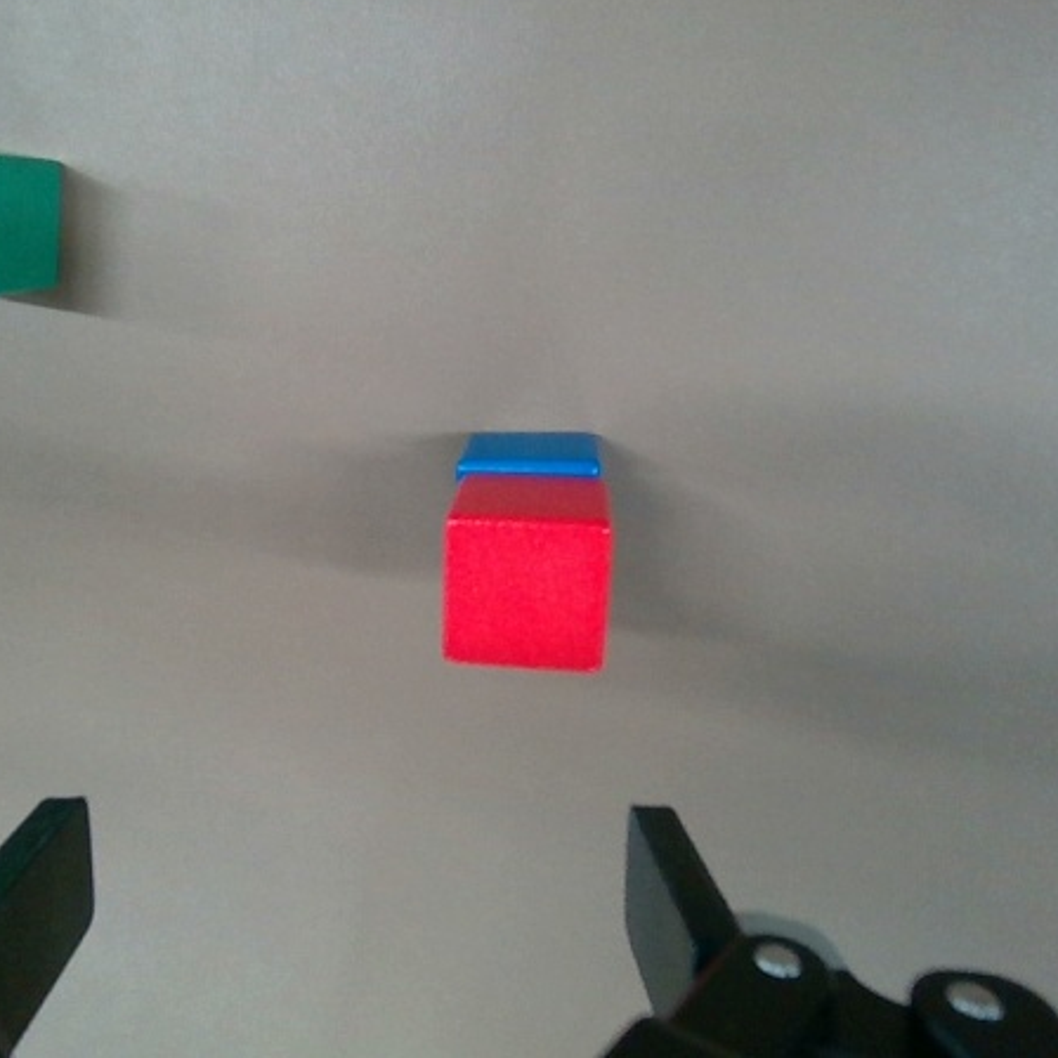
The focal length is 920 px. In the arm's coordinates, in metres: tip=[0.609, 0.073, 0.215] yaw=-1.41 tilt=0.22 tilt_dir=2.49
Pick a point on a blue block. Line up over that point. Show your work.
Blue block: pixel (527, 456)
Where the gripper would land: (451, 587)
Error right in the picture ≈ 0.020 m
Error up in the picture ≈ 0.029 m
Picture right, in the arm's axes = (cos(yaw), sin(yaw)) = (cos(-1.41), sin(-1.41)) = (0.160, -0.987)
Picture up, in the arm's axes = (-sin(yaw), cos(yaw)) = (0.987, 0.160)
Move = error right × picture right + error up × picture up = 0.020 × (0.160, -0.987) + 0.029 × (0.987, 0.160) = (0.032, -0.015) m
Target = tip + move = (0.609, 0.073) + (0.032, -0.015) = (0.641, 0.058) m
Length of the move = √(0.032² + (-0.015)²) = 0.035 m
Already lined up (within 0.02 m)? 0.035 ≥ 0.02, so no
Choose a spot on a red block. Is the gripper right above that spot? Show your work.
Red block: pixel (527, 593)
Where the gripper would land: (451, 587)
Error right in the picture ≈ 0.023 m
Error up in the picture ≈ -0.001 m
Picture right, in the arm's axes = (cos(yaw), sin(yaw)) = (cos(-1.41), sin(-1.41)) = (0.160, -0.987)
Picture up, in the arm's axes = (-sin(yaw), cos(yaw)) = (0.987, 0.160)
Move = error right × picture right + error up × picture up = 0.023 × (0.160, -0.987) + (-0.001) × (0.987, 0.160) = (0.003, -0.023) m
Target = tip + move = (0.609, 0.073) + (0.003, -0.023) = (0.612, 0.050) m
Length of the move = √(0.003² + (-0.023)²) = 0.023 m
Lined up (within 0.02 m)? 0.023 ≥ 0.02, so no
